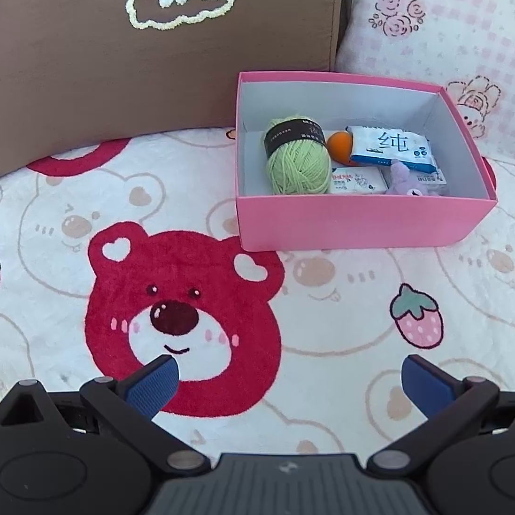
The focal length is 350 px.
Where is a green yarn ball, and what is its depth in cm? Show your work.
Position in the image: (300, 165)
Endpoints: (266, 167), (331, 167)
Apparent size = 331 - 266 = 65 px
True size: about 7.7 cm
Distance = focal length * true size / apparent size = 350 * 7.7 / 65 = 41.5 cm
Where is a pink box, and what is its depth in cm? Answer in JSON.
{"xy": [336, 100], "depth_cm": 43.9}
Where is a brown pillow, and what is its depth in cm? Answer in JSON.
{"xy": [62, 72], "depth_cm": 34.9}
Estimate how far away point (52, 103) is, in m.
0.376
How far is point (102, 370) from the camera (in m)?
0.335
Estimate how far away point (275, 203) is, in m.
0.320
